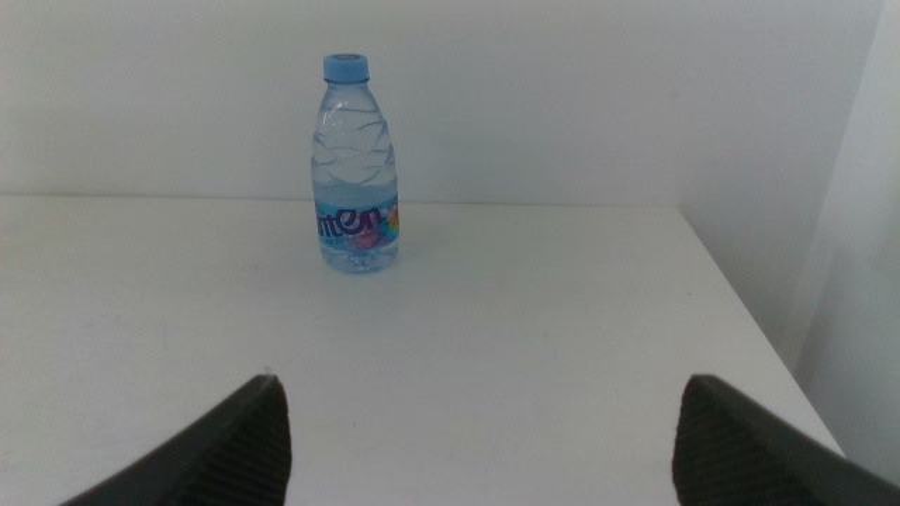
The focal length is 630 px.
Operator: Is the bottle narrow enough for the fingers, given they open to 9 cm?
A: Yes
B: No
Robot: A
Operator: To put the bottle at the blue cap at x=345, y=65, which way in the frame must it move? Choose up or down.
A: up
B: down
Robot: A
